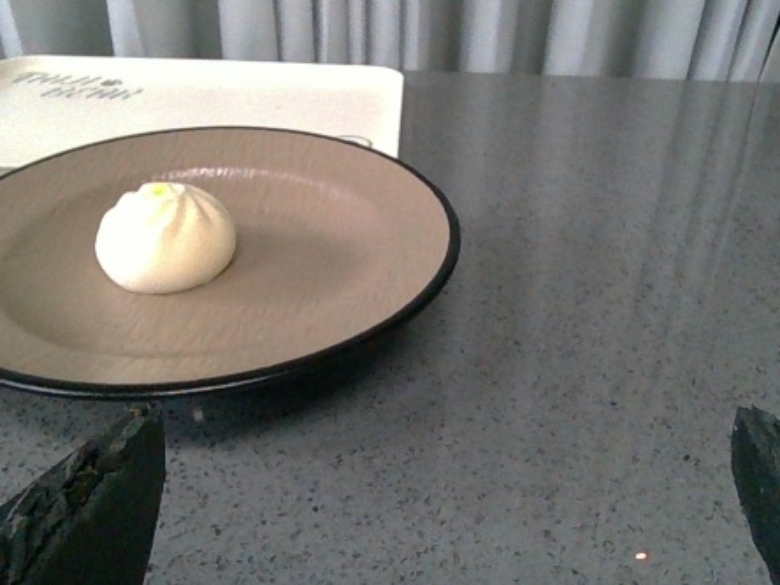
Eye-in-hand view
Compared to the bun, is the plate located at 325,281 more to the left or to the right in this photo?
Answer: right
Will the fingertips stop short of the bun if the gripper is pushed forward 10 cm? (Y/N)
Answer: Y
